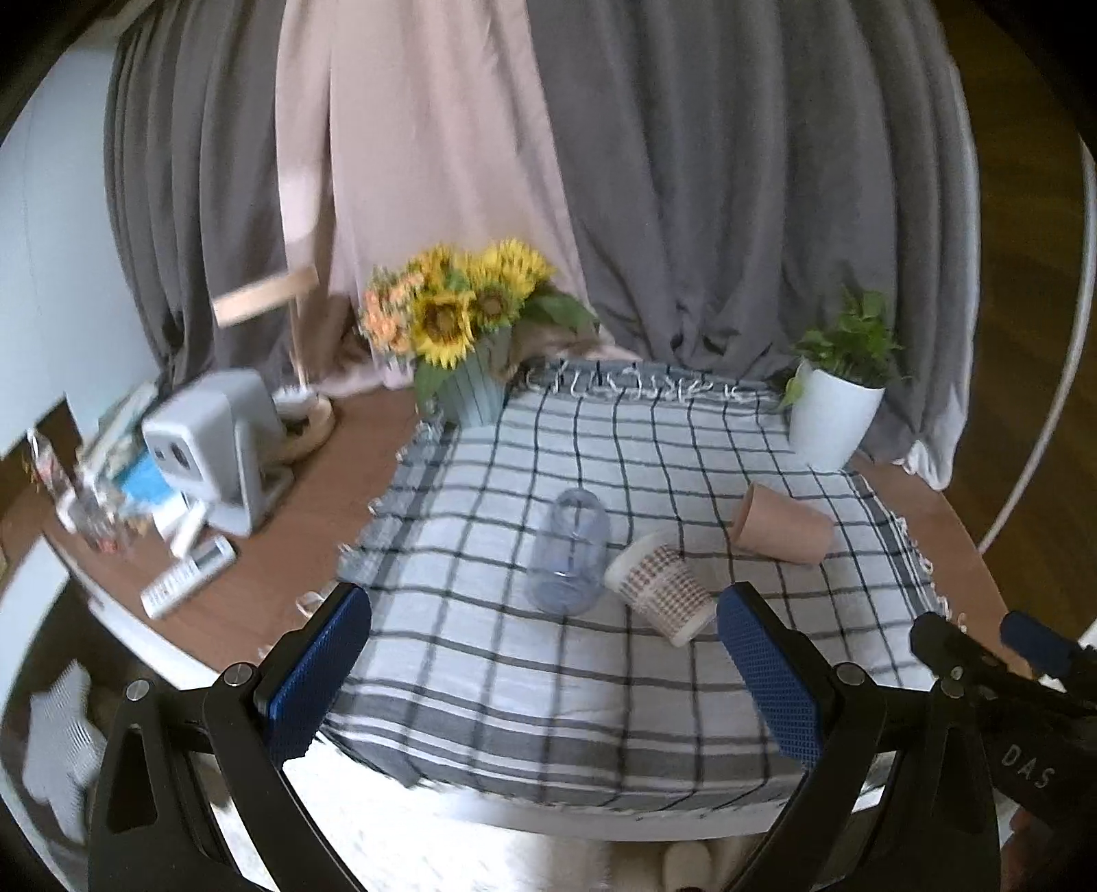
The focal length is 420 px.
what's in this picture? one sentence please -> a gripper reaches toward a table with a checked cloth, where some cups are lying on their sides near a vase of sunflowers and a potted plant, with curtains behind.
For the potted plant at (840, 405) and the checked cloth at (480, 659), whose distance to the camera is larger? -> the potted plant
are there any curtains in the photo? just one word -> yes
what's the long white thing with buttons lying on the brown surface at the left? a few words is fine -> a remote control
